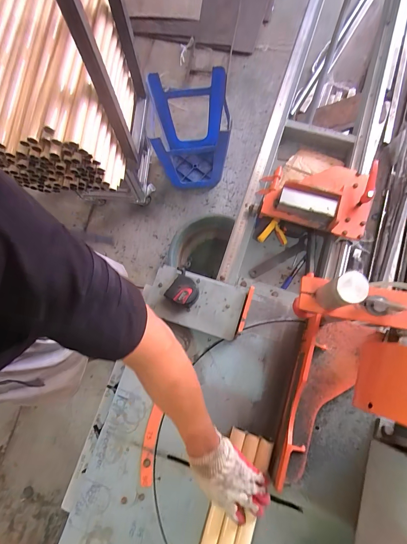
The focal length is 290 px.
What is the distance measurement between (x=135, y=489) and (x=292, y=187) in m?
0.714

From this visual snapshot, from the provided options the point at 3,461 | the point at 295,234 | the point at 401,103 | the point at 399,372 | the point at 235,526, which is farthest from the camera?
the point at 401,103

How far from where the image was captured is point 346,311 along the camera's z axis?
40.8 cm

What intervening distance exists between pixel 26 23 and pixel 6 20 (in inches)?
2.93

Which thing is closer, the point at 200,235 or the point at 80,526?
the point at 80,526

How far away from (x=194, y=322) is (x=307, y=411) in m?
0.282

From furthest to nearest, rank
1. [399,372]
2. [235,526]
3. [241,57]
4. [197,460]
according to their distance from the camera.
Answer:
[241,57] > [235,526] > [197,460] > [399,372]

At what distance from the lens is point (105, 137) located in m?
0.926

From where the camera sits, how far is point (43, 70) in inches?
38.32

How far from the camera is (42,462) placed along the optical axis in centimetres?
118.7

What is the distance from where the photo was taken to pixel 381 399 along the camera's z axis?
0.251 m

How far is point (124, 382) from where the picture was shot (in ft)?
2.009

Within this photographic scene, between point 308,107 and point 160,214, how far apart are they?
39.44 inches

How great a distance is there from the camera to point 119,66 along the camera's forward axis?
3.318 feet

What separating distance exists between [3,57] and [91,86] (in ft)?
1.561

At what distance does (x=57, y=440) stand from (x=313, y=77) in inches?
85.66

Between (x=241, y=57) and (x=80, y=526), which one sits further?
(x=241, y=57)

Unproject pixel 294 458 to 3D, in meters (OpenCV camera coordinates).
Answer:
(0.175, 0.357, 0.553)

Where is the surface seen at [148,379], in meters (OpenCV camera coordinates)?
(-0.069, 0.134, 0.361)

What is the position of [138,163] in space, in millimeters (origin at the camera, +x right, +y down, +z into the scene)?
(-235, -391, 1029)

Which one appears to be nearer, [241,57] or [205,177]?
[205,177]

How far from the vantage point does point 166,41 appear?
1.593 m

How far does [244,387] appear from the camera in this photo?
59.3cm
